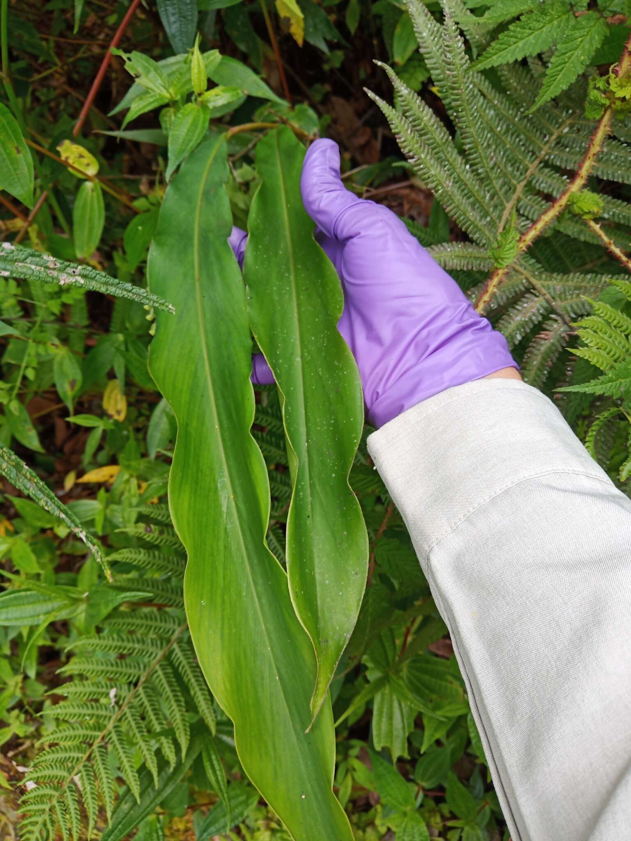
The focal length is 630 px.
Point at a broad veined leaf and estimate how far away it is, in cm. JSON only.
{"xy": [310, 404], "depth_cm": 35.2}
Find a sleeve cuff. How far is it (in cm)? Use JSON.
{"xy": [472, 452], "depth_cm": 32.8}
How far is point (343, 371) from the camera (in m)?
0.354
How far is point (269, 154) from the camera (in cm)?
43.2
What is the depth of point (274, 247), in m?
0.397
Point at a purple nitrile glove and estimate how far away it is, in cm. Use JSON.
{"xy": [392, 299], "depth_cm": 38.6}
